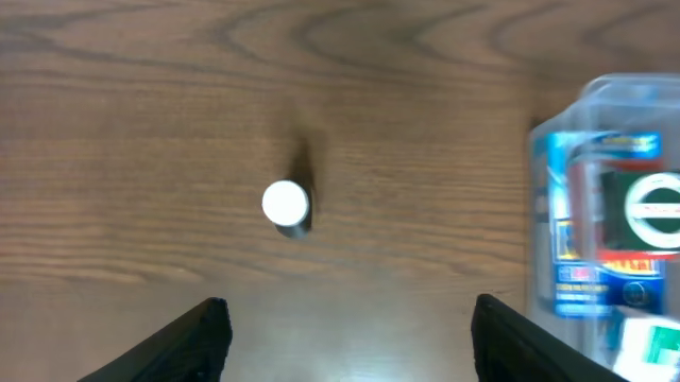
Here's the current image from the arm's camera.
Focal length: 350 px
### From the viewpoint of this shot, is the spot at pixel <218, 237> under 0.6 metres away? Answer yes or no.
Yes

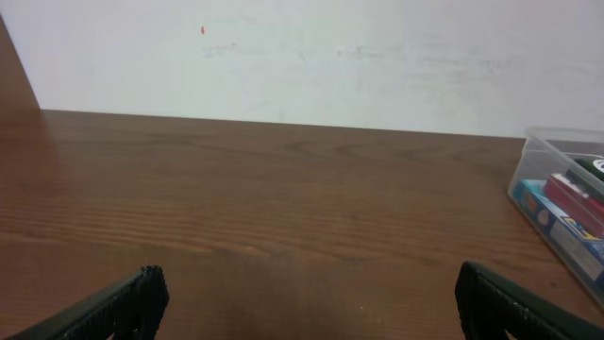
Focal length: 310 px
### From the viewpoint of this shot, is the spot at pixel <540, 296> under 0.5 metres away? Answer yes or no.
Yes

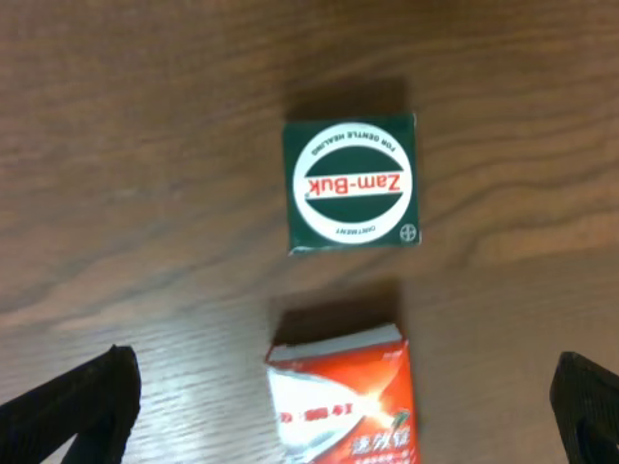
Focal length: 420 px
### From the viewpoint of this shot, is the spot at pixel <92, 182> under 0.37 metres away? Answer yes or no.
Yes

